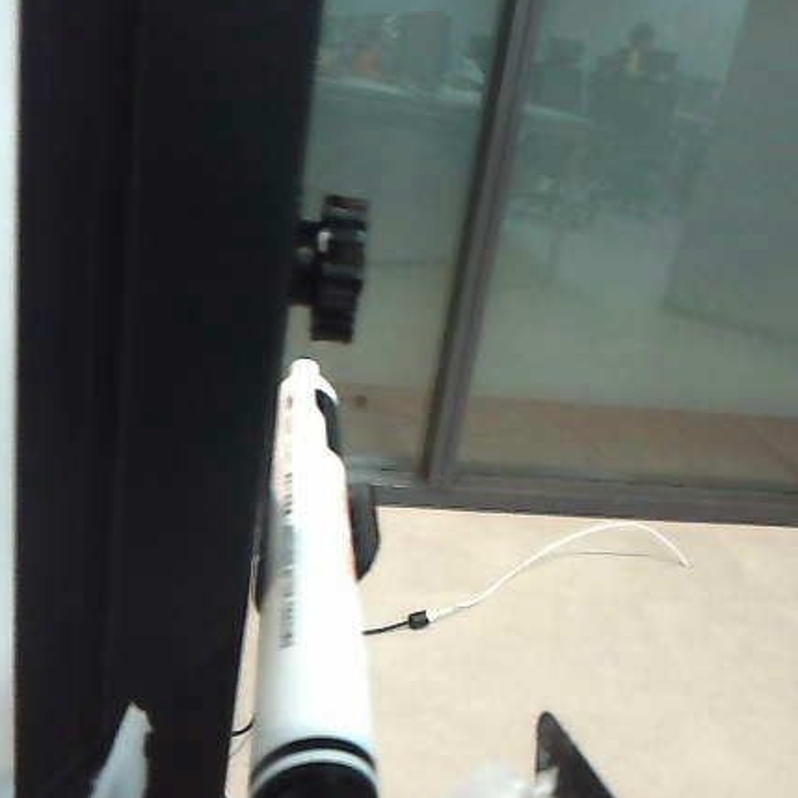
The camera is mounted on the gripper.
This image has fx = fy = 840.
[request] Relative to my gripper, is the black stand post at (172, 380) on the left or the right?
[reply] Left.
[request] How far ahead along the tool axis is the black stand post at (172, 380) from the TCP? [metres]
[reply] Approximately 0.036 m.
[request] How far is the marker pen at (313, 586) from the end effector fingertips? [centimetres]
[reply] Approximately 3.0 cm.
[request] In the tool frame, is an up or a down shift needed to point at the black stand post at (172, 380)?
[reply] Up.
